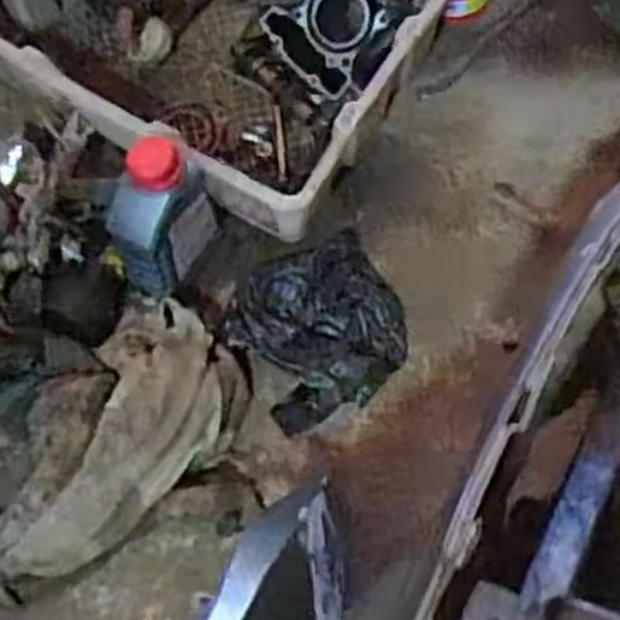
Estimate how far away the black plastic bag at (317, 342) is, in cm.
97.5
